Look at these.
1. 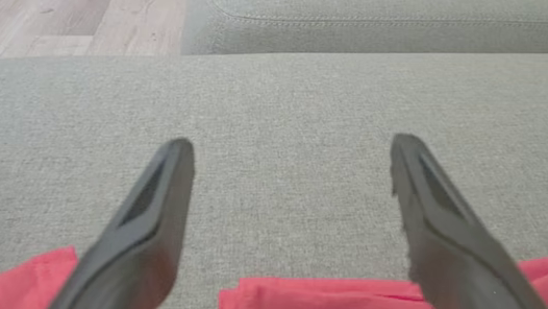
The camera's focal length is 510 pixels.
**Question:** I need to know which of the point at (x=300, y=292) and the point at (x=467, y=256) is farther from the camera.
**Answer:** The farther one is the point at (x=300, y=292).

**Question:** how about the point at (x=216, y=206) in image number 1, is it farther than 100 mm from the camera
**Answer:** yes

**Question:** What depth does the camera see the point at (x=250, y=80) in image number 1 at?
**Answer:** About 393 mm from the camera.

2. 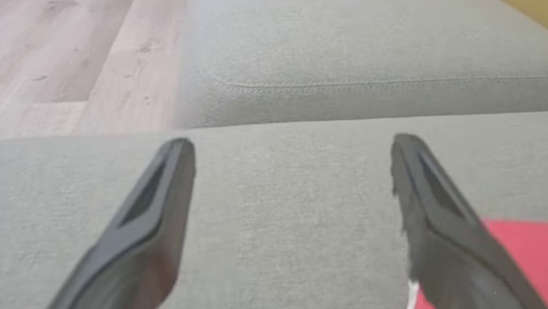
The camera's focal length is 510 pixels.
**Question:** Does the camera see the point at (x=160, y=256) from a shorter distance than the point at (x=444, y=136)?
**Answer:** yes

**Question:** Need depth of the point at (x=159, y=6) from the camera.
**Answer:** Around 1899 mm.

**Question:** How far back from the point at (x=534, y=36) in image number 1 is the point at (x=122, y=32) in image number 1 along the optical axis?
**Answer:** The point at (x=122, y=32) in image number 1 sits 637 mm further back.

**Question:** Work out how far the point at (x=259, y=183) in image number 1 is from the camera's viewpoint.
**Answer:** It's about 292 mm away.

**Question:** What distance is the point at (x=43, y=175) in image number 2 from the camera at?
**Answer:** Roughly 385 mm from the viewpoint.

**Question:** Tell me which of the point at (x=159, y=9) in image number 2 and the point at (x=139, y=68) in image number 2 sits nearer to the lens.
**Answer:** The point at (x=139, y=68) in image number 2 is closest.

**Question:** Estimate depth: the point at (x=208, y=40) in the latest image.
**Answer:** Around 692 mm.

